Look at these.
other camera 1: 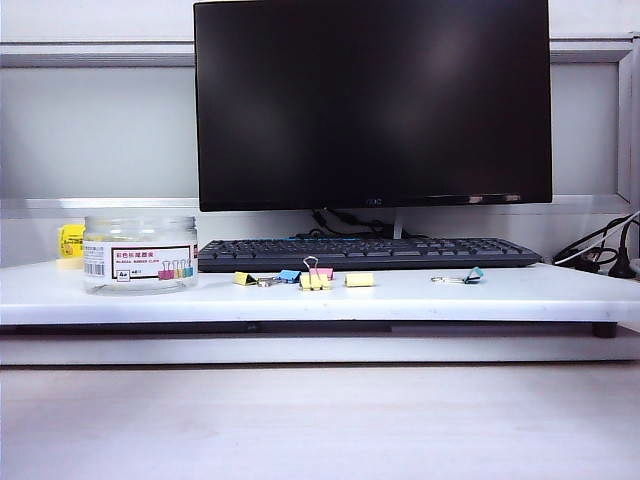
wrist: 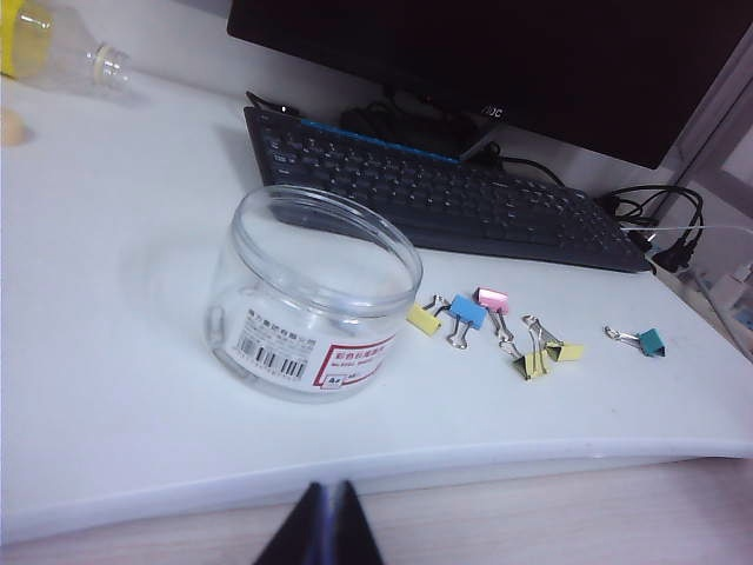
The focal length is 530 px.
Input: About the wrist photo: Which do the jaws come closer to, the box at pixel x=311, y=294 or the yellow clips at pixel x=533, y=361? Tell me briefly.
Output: The box is nearer.
